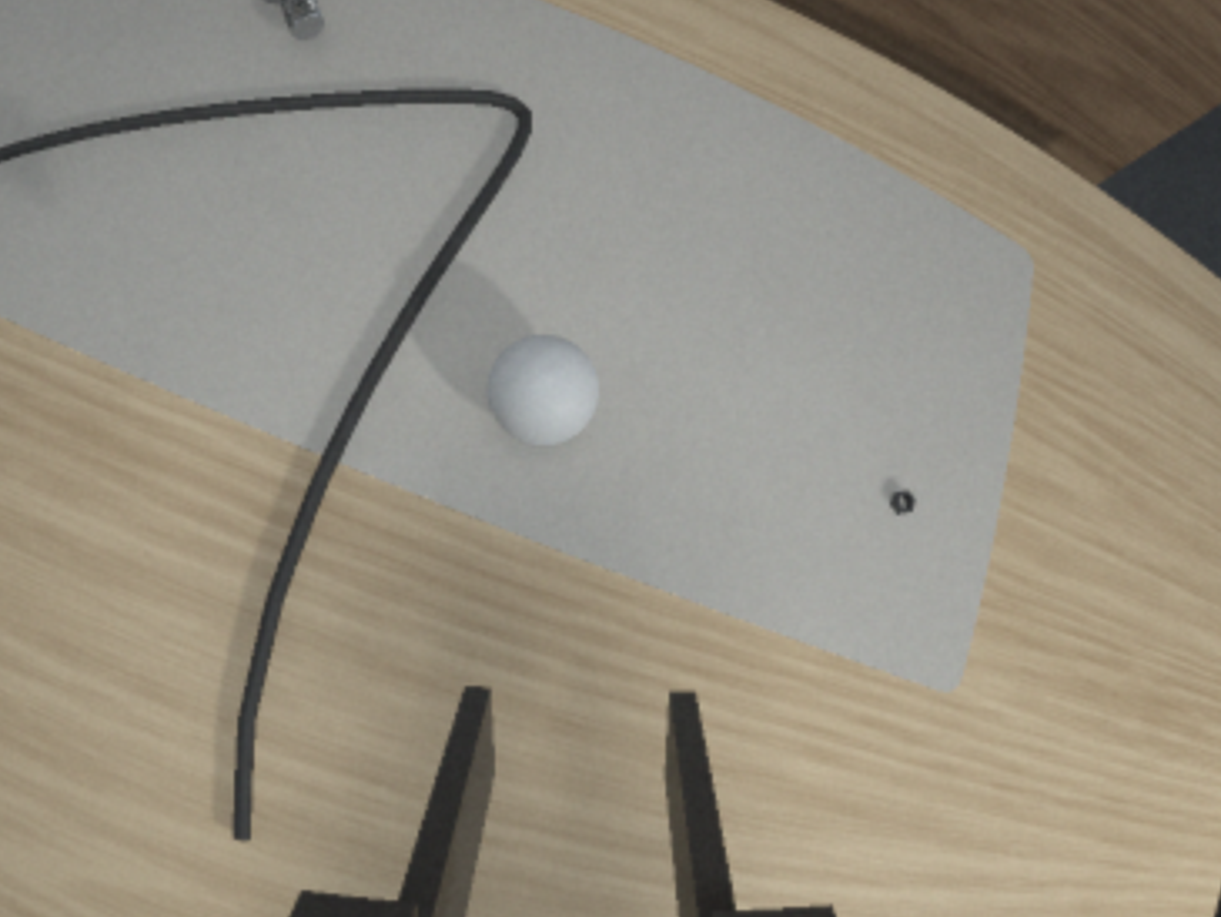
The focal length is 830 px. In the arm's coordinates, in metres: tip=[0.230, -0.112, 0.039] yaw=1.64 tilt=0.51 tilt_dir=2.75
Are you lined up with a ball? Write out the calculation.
Ball: at (543, 389)
Going straight down, the gripper lands at: (496, 688)
Error right in the picture ≈ 0.007 m
Error up in the picture ≈ 0.101 m
Picture right, in the arm's axes = (cos(yaw), sin(yaw)) = (cos(1.64), sin(1.64)) = (-0.069, 0.998)
Picture up, in the arm's axes = (-sin(yaw), cos(yaw)) = (-0.998, -0.069)
Move = error right × picture right + error up × picture up = 0.007 × (-0.069, 0.998) + 0.101 × (-0.998, -0.069) = (-0.101, 0.000) m
Target = tip + move = (0.230, -0.112) + (-0.101, 0.000) = (0.129, -0.112) m
Distance to move = √((-0.101)² + 0.000²) = 0.101 m
Lined up (within 0.02 m)? 0.101 ≥ 0.02, so no
